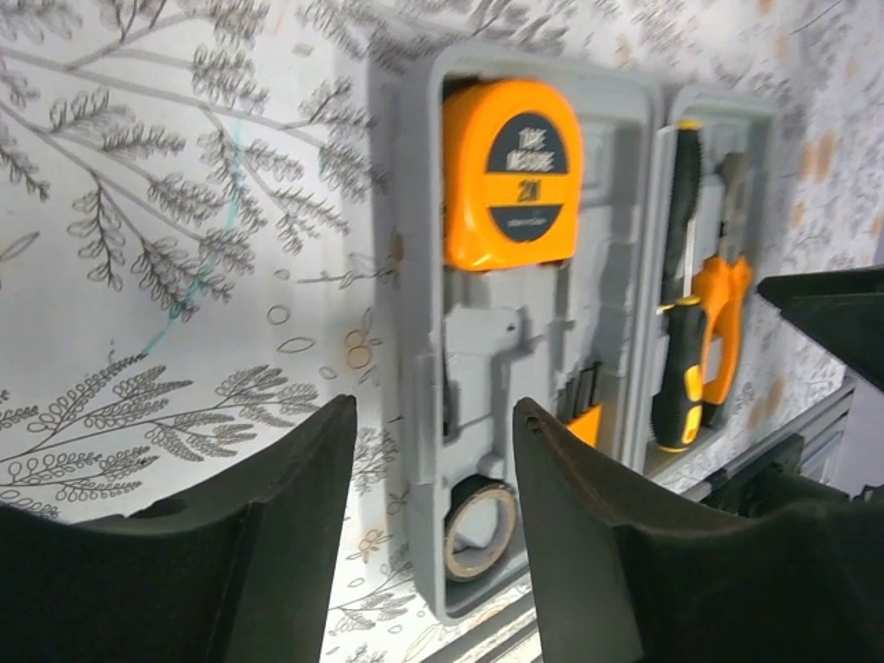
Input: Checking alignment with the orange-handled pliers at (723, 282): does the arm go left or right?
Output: I'm going with right.
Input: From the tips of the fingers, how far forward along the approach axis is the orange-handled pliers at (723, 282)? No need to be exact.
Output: The orange-handled pliers at (723, 282) is 5 in ahead.
